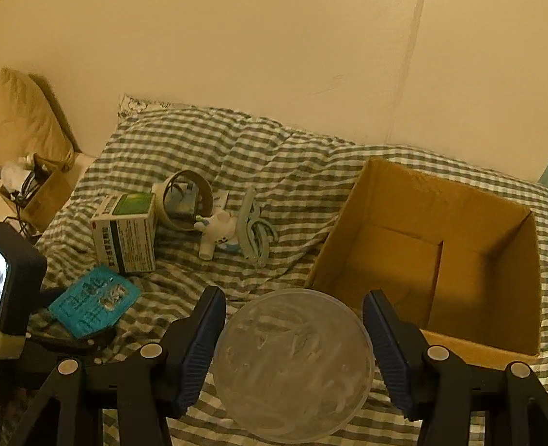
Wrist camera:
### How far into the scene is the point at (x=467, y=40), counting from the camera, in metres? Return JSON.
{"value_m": 0.292}

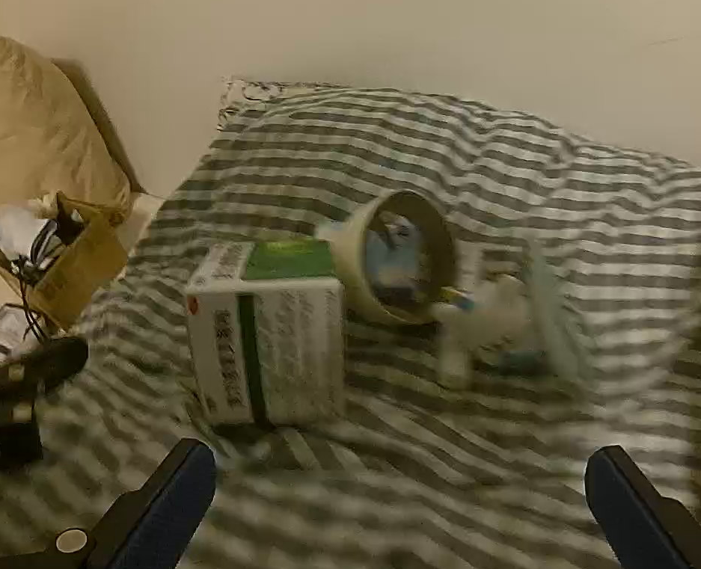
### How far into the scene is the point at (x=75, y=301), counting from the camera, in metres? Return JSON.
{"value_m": 0.540}

